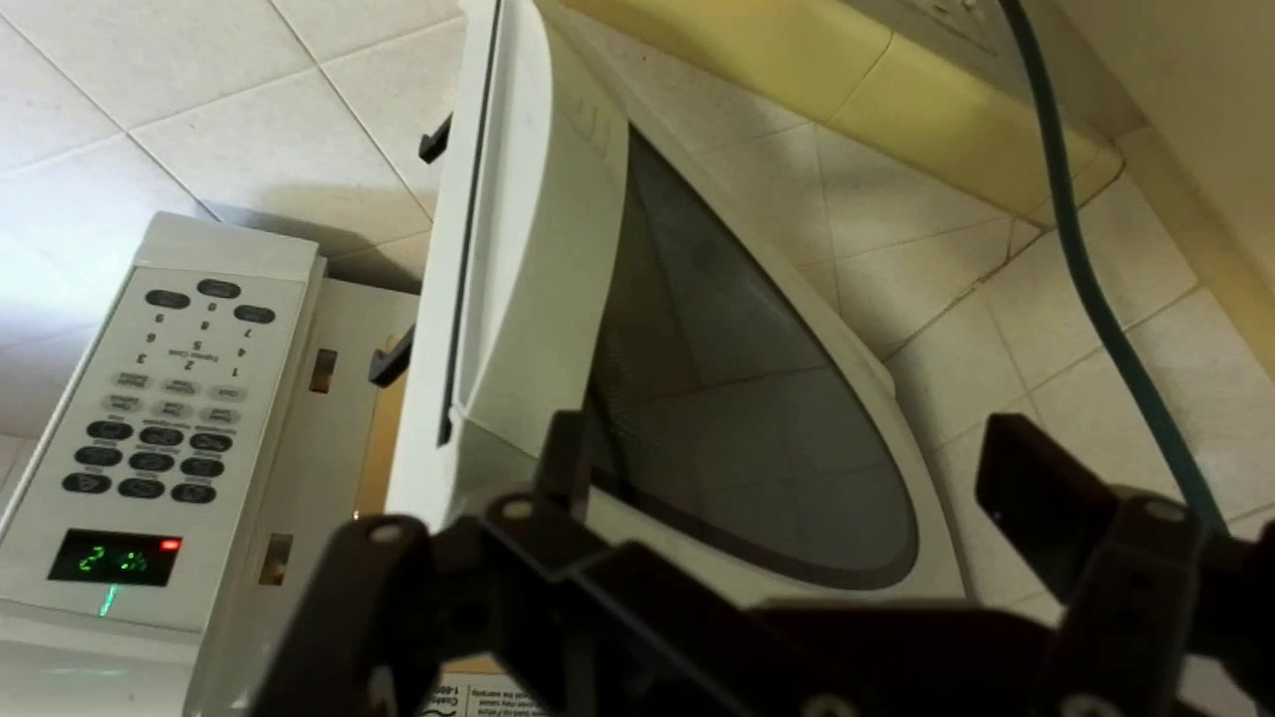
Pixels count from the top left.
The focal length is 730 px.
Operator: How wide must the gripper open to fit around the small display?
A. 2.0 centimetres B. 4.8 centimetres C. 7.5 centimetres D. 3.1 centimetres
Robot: A
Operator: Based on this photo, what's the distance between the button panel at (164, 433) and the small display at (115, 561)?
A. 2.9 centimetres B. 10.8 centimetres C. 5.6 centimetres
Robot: C
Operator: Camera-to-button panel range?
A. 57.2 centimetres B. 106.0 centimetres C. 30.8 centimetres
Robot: C
